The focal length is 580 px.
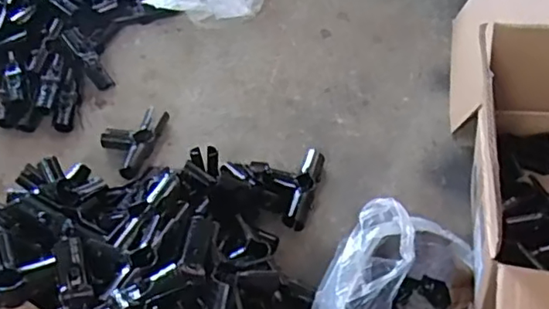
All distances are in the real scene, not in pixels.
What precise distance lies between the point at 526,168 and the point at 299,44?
1.669 ft

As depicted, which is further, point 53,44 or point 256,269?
point 53,44

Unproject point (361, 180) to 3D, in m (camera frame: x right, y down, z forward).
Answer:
(0.137, 0.041, 0.911)

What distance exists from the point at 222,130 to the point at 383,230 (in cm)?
37.2

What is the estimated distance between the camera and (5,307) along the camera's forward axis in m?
0.636

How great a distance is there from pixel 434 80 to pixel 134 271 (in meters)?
0.677

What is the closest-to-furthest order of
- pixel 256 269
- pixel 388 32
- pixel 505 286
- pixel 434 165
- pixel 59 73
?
pixel 505 286 → pixel 256 269 → pixel 434 165 → pixel 59 73 → pixel 388 32

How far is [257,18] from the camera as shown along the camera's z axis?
3.880 feet

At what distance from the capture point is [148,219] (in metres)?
0.703

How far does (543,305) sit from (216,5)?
843 mm

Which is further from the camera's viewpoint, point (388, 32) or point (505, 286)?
point (388, 32)

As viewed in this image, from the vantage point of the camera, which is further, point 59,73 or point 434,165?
point 59,73

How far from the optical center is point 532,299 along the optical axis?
57.7 cm

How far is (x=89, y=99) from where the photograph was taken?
1.030m

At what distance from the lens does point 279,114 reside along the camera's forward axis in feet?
3.282

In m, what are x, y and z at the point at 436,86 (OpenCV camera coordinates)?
(0.294, -0.124, 1.053)

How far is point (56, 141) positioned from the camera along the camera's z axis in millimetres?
969

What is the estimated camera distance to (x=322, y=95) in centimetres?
102.4

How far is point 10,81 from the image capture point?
40.02 inches

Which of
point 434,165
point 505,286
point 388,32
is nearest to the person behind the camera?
point 505,286

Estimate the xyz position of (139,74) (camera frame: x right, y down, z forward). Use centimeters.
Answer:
(-24.9, -14.8, 107.1)

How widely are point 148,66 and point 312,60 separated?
309 mm

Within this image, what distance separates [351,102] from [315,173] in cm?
19.4
